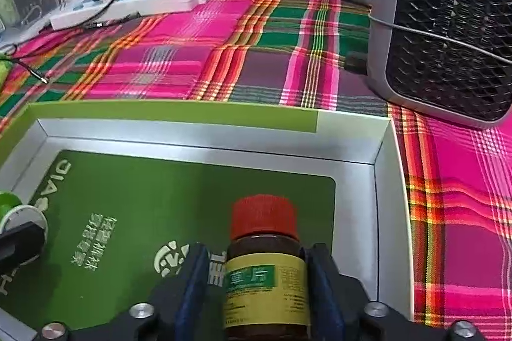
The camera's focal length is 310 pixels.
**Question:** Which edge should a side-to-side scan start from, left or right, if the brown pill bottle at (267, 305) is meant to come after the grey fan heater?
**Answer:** Right

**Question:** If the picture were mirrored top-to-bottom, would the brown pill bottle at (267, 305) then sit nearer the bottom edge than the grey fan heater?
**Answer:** No

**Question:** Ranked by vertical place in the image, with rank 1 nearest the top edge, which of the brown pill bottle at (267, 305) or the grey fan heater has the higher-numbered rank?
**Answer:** The brown pill bottle

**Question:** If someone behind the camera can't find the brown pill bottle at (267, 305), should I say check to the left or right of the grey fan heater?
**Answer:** Left

